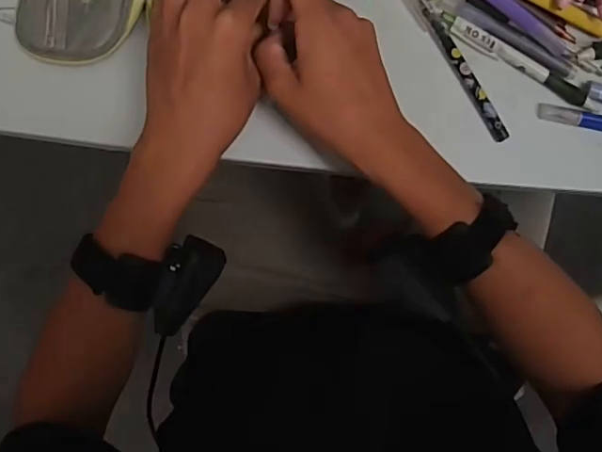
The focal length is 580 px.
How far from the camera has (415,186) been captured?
0.337 m

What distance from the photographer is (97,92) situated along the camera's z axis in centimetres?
39.0

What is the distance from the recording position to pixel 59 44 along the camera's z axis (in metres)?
0.381

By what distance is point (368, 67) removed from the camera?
1.114 ft

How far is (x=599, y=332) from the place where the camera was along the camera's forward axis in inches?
13.19

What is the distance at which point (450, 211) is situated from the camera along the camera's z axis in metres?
0.337

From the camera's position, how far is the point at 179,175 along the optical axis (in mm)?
337

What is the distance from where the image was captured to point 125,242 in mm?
342

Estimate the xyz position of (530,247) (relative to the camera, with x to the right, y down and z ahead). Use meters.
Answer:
(0.139, 0.018, 0.334)

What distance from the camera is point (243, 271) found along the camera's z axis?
1.736 ft
